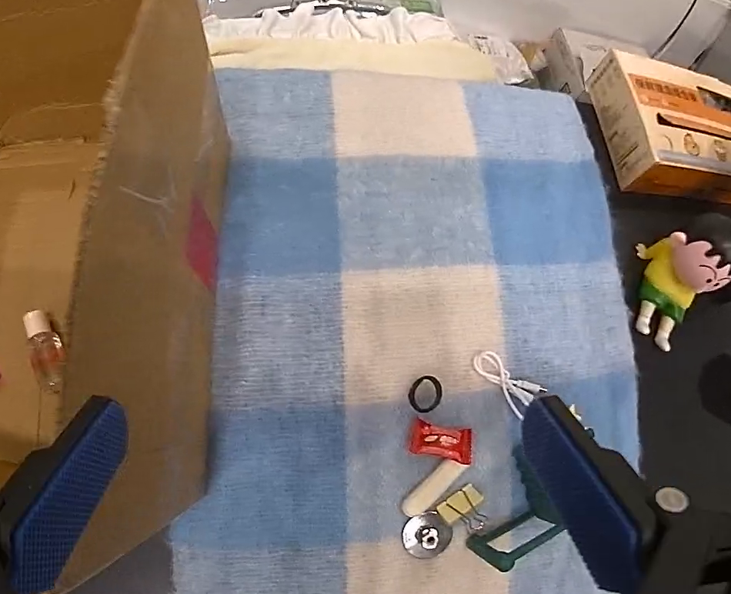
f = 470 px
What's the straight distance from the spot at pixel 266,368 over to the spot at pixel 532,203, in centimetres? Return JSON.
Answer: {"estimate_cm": 26.8}
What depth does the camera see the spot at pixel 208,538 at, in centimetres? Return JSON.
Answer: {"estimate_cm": 29.6}
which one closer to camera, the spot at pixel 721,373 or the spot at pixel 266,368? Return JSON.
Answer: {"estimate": "spot at pixel 721,373"}
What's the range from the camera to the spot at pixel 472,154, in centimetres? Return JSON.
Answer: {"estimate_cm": 40.7}
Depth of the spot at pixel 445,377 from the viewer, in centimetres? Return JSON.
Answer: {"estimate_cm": 35.3}
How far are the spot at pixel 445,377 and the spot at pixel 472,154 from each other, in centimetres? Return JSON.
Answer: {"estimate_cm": 20.0}
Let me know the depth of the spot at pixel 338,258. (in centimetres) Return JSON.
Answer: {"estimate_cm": 36.3}
